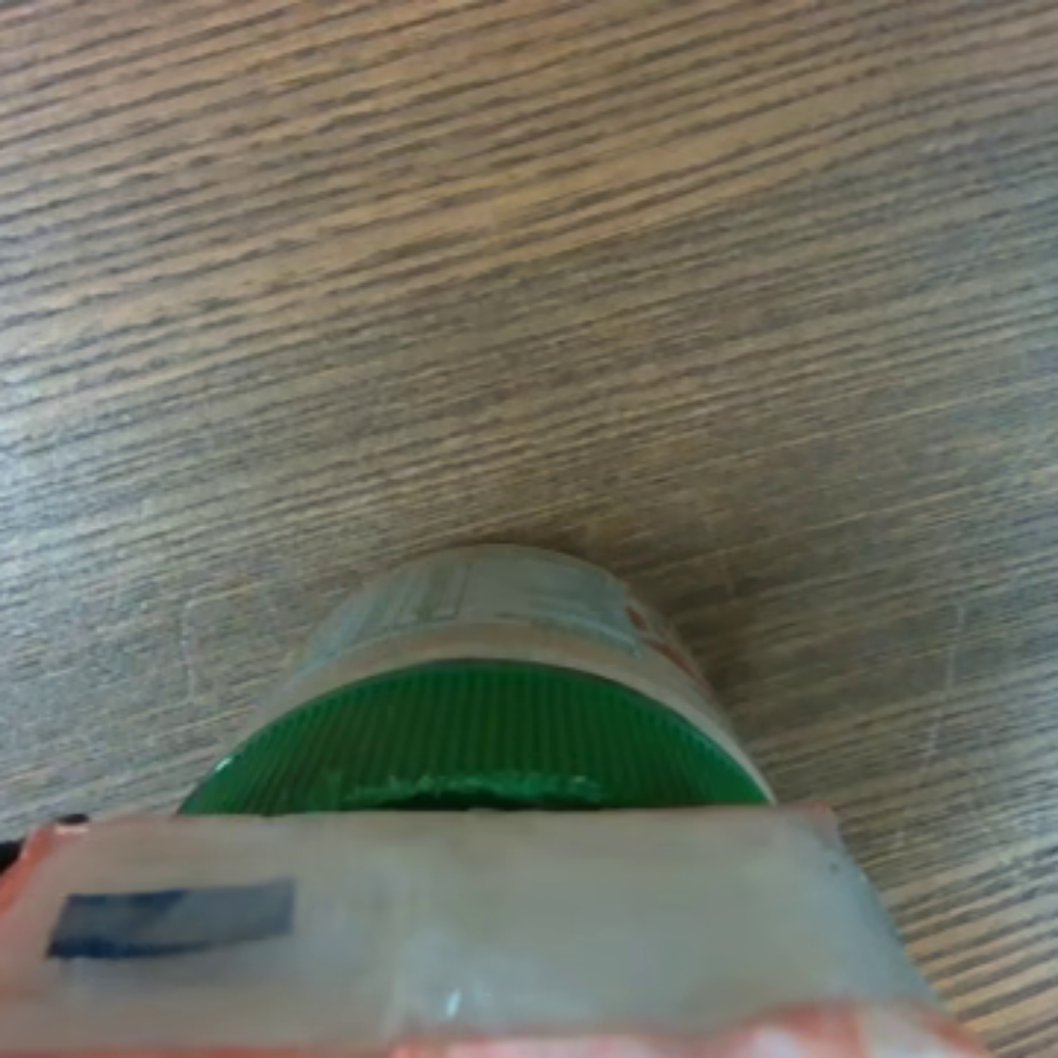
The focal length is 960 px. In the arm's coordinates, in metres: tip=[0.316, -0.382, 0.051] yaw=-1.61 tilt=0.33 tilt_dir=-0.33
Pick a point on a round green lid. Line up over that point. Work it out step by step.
Round green lid: at (451, 733)
Where the gripper would land: (585, 687)
Offset right in the picture ≈ -0.015 m
Offset up in the picture ≈ 0.019 m (measured in the arm's xy plane; from this camera angle, the point appears below the landing spot)
Picture right, in the arm's axes = (cos(yaw), sin(yaw)) = (cos(-1.61), sin(-1.61)) = (-0.039, -0.999)
Picture up, in the arm's axes = (-sin(yaw), cos(yaw)) = (0.999, -0.039)
Move = offset right × picture right + offset up × picture up = -0.015 × (-0.039, -0.999) + 0.019 × (0.999, -0.039) = (0.020, 0.014) m
New position = tip + move = (0.316, -0.382) + (0.020, 0.014) = (0.336, -0.368) m
Length of the move = √(0.020² + 0.014²) = 0.024 m
Lined up already (within 0.02 m)? 0.024 ≥ 0.02, so no
